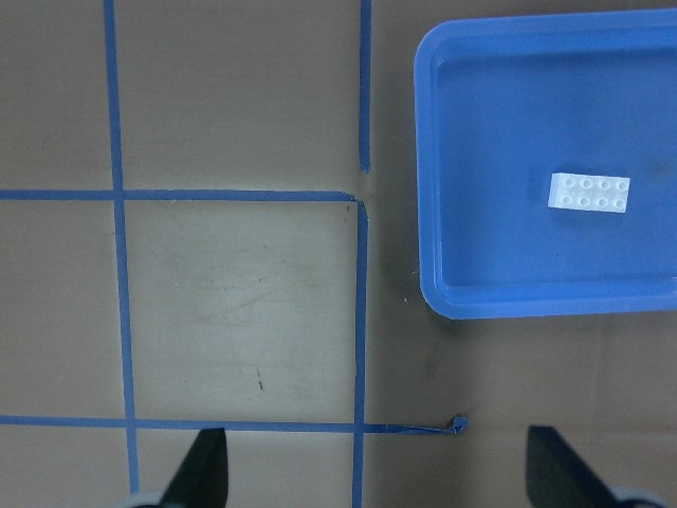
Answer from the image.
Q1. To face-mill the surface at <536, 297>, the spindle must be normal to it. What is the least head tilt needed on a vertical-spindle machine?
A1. 71 deg

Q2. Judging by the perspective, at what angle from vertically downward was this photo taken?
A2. 8 deg

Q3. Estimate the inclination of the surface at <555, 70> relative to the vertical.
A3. 89 deg

